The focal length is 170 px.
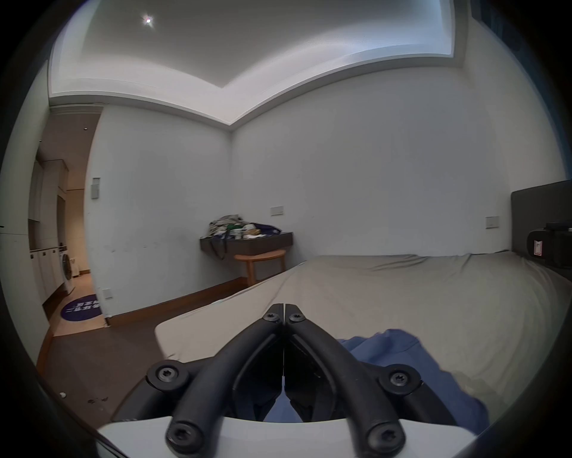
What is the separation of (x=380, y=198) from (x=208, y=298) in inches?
83.71

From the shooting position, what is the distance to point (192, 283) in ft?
5.70

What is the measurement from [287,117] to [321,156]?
69.8 centimetres

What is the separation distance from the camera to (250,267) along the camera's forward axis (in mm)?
1255

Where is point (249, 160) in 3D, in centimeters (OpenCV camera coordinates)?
(-48.0, -91.7, 208.4)

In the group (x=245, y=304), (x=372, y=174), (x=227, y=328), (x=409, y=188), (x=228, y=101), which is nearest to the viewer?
(x=227, y=328)

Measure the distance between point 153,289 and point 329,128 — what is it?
2453 mm

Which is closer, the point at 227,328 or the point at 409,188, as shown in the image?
the point at 227,328

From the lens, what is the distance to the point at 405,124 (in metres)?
1.05

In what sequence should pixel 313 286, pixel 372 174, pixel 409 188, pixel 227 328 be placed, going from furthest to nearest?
pixel 372 174 → pixel 409 188 → pixel 313 286 → pixel 227 328

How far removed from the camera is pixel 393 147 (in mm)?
1158

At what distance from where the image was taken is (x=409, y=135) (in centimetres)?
105.4

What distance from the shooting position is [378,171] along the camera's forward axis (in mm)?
1264

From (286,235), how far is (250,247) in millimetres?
477

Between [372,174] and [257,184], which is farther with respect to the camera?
[257,184]

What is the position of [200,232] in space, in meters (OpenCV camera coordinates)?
(-1.036, 0.027, 1.881)

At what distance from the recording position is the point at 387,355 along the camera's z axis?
0.31m

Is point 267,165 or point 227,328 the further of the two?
point 267,165

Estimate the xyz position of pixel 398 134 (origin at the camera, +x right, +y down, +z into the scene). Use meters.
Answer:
(0.969, -0.826, 1.111)

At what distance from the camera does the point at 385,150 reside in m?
1.21

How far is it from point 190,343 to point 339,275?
2.885 feet

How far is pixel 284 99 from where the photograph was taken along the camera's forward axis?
1642mm

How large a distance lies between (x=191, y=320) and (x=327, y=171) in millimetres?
1553
